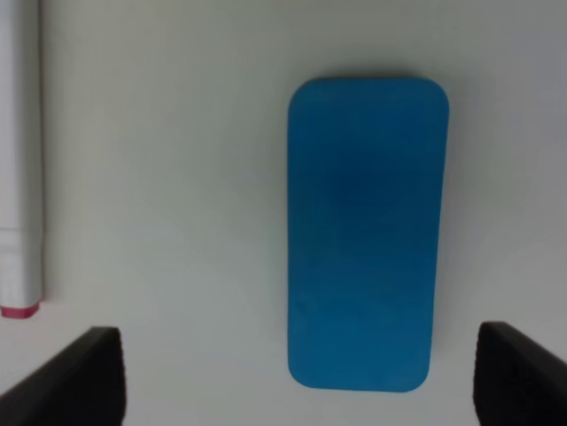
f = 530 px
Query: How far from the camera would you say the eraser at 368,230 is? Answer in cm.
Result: 17.6
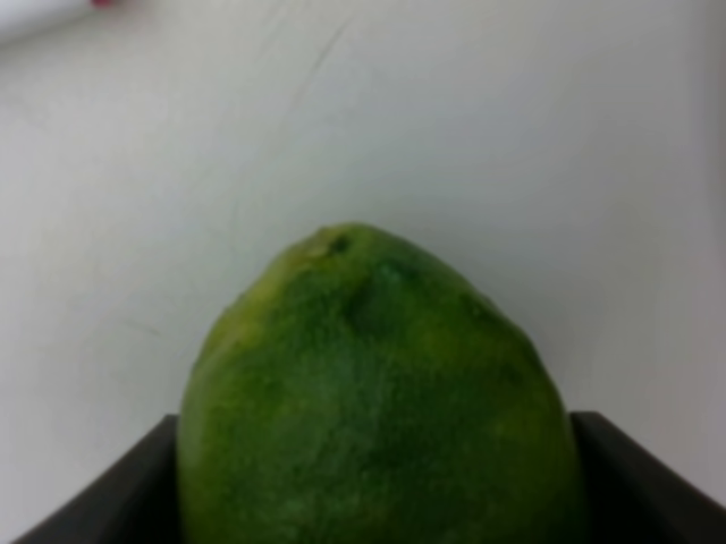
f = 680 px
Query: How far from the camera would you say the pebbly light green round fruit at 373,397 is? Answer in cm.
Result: 8.3
